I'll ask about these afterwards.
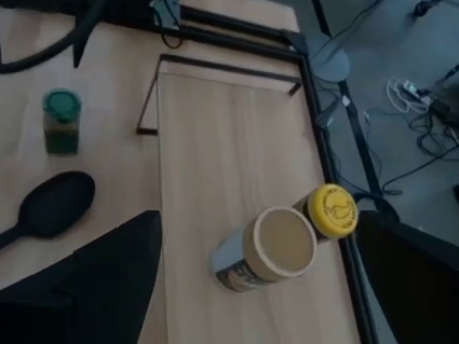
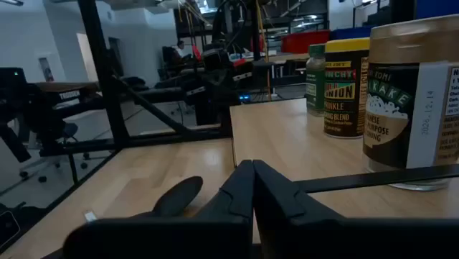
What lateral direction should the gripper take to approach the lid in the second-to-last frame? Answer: right
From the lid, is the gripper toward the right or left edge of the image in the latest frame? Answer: left
